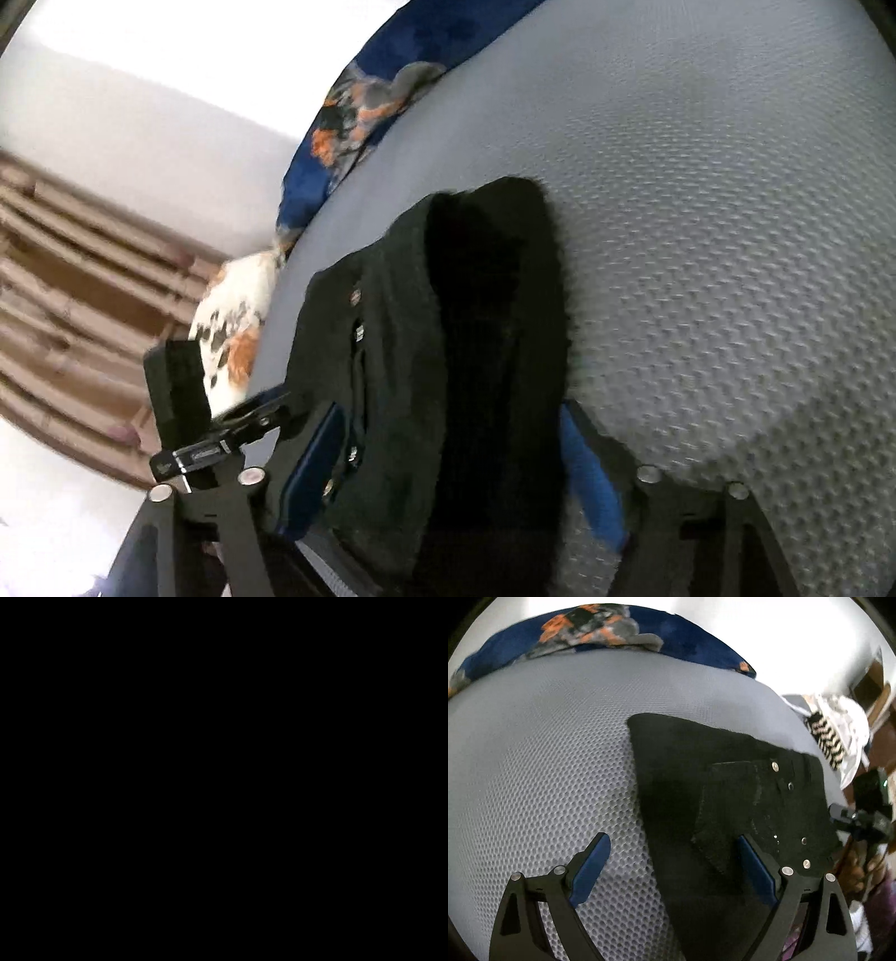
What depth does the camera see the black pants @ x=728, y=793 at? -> About 14.7 centimetres.
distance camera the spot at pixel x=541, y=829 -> About 11.0 centimetres.
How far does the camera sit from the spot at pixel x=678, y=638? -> About 29.9 centimetres.
